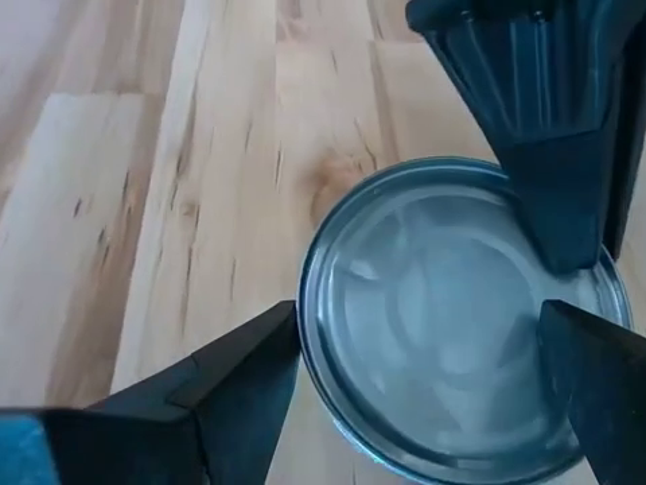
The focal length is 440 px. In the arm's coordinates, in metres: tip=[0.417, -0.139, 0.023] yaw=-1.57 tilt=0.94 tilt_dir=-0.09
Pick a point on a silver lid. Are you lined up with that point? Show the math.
Silver lid: at (452, 324)
Where the gripper would land if lowered straight down: (428, 322)
Gap right in the image ≈ 0.005 m
Gap up in the image ≈ -0.001 m
Image right, in the arm's axes = (cos(yaw), sin(yaw)) = (cos(-1.57), sin(-1.57)) = (0.001, -1.000)
Image up, in the arm's axes = (-sin(yaw), cos(yaw)) = (1.000, 0.001)
Move = gap right · image right + gap up · image up = 0.005 · (0.001, -1.000) + (-0.001) · (1.000, 0.001) = (-0.001, -0.005) m
Target = tip + move = (0.417, -0.139) + (-0.001, -0.005) = (0.416, -0.144) m
Distance to move = √((-0.001)² + (-0.005)²) = 0.005 m
Lined up (within 0.02 m)? 0.005 < 0.02, so yes
